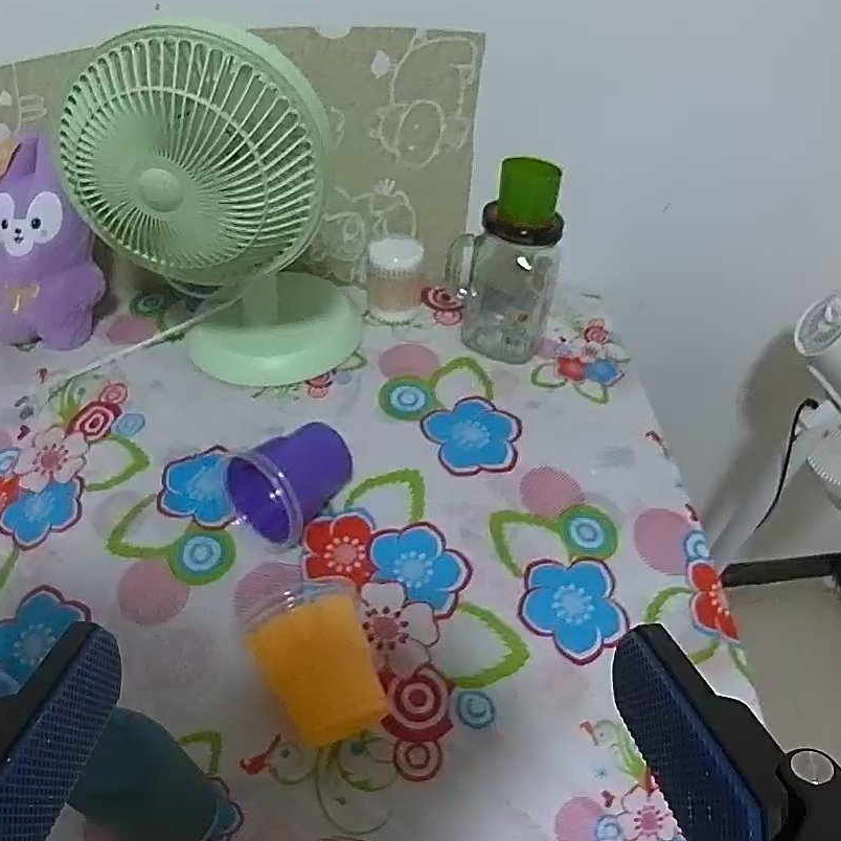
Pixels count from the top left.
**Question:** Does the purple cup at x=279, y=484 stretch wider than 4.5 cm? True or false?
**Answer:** True.

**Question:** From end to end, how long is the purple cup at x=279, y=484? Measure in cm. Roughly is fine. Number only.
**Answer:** 9

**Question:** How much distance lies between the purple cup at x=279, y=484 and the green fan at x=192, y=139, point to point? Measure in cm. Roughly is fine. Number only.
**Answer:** 23

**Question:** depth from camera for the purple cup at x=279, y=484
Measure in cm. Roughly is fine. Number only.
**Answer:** 41

